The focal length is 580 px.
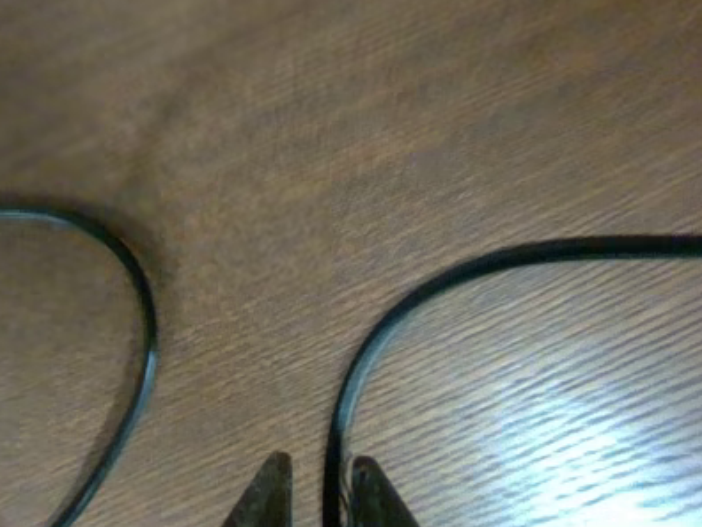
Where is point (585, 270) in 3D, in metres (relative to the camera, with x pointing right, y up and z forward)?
(0.066, -0.002, 0.165)

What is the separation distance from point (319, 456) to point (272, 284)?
0.050 m

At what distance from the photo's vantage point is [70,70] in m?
0.144

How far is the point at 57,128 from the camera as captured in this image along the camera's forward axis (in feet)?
0.476

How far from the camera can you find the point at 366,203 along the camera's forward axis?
156 millimetres

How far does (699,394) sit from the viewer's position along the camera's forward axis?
6.78 inches

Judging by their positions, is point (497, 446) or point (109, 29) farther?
point (497, 446)

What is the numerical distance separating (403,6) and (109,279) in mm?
106

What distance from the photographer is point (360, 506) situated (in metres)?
0.072

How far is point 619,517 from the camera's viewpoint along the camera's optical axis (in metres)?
0.172

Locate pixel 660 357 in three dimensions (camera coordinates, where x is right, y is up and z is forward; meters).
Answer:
(0.090, -0.027, 0.170)

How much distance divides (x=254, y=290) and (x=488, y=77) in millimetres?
85

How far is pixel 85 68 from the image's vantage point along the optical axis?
0.145 metres

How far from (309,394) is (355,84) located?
85mm

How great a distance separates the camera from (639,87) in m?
0.163

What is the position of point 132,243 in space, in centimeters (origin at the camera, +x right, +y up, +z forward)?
(-5.8, 0.5, 14.9)

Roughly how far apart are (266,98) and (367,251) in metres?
0.048

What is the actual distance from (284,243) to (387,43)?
60 mm

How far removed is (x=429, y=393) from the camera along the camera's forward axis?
0.162 m
